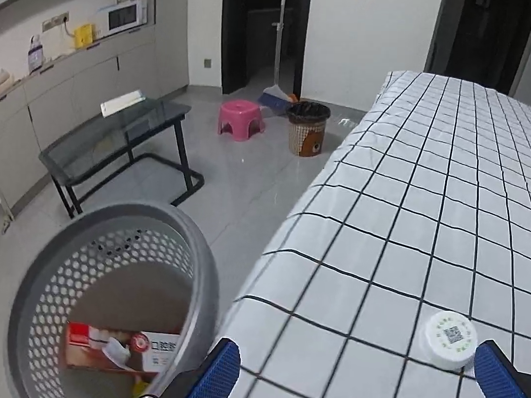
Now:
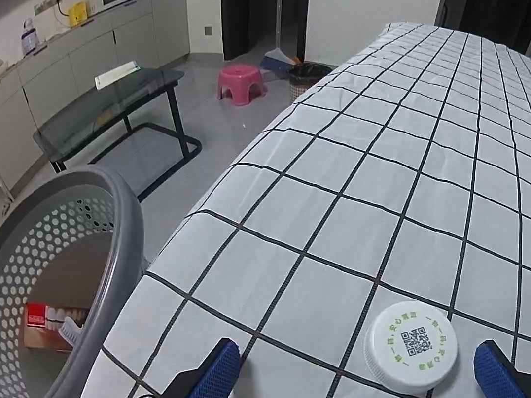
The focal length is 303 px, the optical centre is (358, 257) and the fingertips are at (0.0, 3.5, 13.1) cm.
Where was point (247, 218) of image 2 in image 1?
[325, 257]
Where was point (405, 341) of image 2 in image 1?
[446, 334]
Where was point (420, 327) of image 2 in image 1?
[454, 326]
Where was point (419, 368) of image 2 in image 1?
[457, 351]
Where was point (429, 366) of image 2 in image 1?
[463, 349]
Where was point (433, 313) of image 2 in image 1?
[461, 317]
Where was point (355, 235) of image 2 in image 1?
[403, 270]
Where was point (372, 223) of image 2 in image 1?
[413, 261]
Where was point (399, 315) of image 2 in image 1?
[441, 319]
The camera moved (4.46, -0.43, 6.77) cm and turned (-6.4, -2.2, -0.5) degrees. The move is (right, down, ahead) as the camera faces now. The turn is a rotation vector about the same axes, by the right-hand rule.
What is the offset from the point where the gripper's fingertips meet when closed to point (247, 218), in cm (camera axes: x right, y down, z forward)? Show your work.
In image 1: (325, 257)
Lens distortion: small
With the camera's turn undone = (325, 257) rotated by (6.4, 2.2, 0.5) degrees = (337, 223)
Parallax in x = 337 - 247 = 90 px
Pixels from centre = 337 - 358 = -21 px
Depth = (focal length × move right - pixels from centre × move ahead) / parallax = (303 × 4.46 - (-21) × 6.77) / 90 = (1351.38 - (-142.17)) / 90 = 1493.55 / 90 = 16.6 cm
Right of the camera ≈ -6.4 cm
Down from the camera ≈ -2.3 cm
Offset = (right, down, depth) - fingertips = (-6.4, -2.3, 16.6) - (0.0, 3.5, 13.1) = (-6.4, -5.8, 3.5) cm
Between the fingers? no
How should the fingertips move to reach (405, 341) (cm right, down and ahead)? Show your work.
In image 1: (446, 334)
Lens distortion: too large to triangulate
Estimated depth ≈ 11.8 cm
Right of the camera = (x - centre x) × depth / focal length = (405 - 358) × 11.8 / 303 = 1.8 cm
Down from the camera = (y - centre y) × depth / focal length = (341 - 257) × 11.8 / 303 = 3.3 cm
Offset = (right, down, depth) - fingertips = (1.8, 3.3, 11.8) - (0.0, 3.5, 13.1) = (1.8, -0.2, -1.3) cm
Between the fingers? yes
